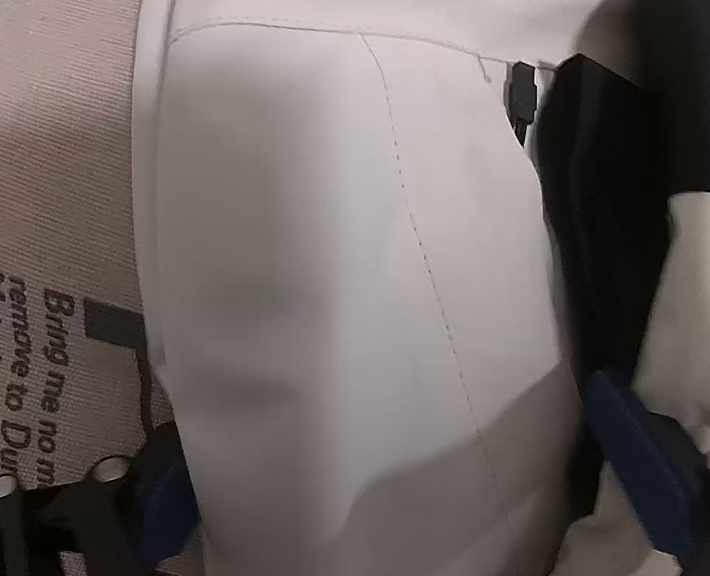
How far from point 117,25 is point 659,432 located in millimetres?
153

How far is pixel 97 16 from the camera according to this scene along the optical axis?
8.1 cm

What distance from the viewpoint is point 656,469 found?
0.06 meters

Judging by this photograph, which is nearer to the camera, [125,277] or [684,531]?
[684,531]

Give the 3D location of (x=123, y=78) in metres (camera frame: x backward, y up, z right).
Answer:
(-0.086, 0.047, -0.056)

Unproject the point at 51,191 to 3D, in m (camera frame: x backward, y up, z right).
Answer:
(-0.080, 0.020, -0.068)

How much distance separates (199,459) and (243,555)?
0.02m

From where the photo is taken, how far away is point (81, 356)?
8.3 centimetres

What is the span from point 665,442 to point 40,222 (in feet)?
0.45

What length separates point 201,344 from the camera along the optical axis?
2.96 inches

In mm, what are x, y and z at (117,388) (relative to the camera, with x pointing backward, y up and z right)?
(-87, -23, -53)

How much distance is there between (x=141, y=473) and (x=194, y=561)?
33 millimetres

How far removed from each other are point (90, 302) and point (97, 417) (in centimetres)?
2.5

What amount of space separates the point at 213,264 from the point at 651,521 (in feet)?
0.31

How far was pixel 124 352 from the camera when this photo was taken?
0.09 m

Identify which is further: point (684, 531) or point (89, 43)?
point (89, 43)

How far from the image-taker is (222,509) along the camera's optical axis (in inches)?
2.98

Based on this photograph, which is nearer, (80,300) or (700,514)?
(700,514)

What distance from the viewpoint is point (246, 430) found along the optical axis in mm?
76

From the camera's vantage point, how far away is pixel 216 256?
7.6 centimetres

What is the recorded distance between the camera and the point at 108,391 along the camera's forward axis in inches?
3.39
